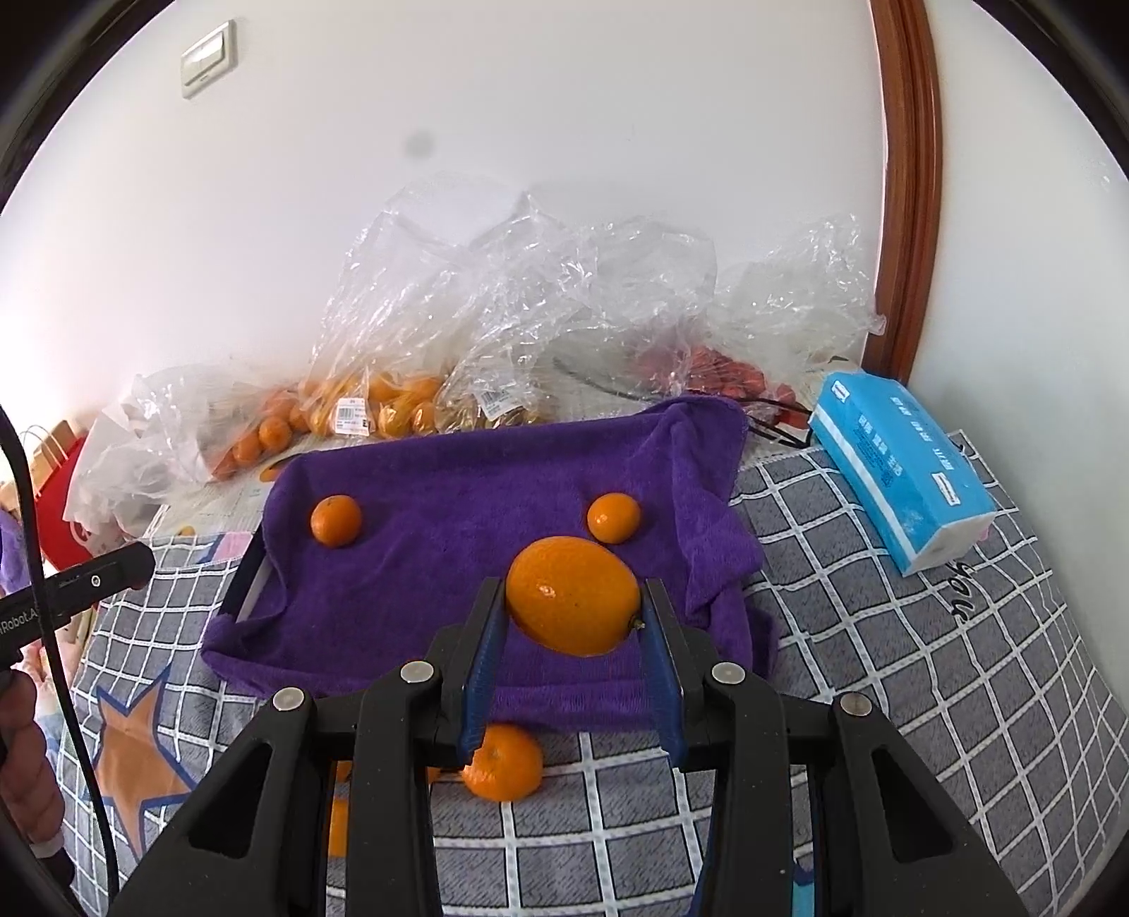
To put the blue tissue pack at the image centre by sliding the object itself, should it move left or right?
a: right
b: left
b
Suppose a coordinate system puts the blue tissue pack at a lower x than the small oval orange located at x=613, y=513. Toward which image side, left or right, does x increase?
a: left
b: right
a
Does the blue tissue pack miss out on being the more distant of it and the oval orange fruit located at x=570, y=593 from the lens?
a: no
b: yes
a
